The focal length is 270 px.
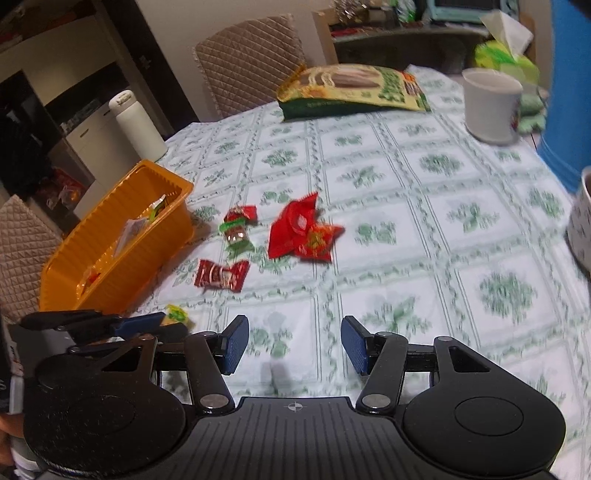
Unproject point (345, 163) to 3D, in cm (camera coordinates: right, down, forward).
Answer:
(6.3, -11.4, 32.4)

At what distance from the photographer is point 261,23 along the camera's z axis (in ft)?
2.555

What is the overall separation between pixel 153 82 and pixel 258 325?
333.2 cm

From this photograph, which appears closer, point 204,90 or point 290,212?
point 290,212

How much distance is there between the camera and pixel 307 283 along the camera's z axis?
238mm

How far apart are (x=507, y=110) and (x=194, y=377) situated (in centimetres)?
38.1

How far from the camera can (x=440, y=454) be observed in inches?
1.44

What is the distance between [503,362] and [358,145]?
30.3cm

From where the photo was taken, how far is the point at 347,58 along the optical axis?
1034 mm

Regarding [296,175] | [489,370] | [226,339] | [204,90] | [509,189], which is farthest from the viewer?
[204,90]

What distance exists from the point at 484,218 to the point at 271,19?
3.473 feet

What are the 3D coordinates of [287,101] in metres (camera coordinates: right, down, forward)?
(-0.012, -0.254, 0.406)

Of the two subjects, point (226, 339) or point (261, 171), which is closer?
point (226, 339)

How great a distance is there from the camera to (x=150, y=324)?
8.71 inches

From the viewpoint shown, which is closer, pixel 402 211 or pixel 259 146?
pixel 402 211

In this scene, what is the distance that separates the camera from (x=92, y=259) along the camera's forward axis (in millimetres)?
371

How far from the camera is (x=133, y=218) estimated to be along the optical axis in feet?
1.317

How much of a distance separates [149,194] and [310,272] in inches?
12.72

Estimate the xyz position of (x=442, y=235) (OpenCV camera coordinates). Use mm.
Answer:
(132, -18, 223)

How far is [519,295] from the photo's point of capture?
164 millimetres

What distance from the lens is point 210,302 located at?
256mm

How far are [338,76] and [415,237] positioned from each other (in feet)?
1.196

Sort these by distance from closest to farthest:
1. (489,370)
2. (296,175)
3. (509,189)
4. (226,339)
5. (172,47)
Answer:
(489,370) < (226,339) < (509,189) < (296,175) < (172,47)
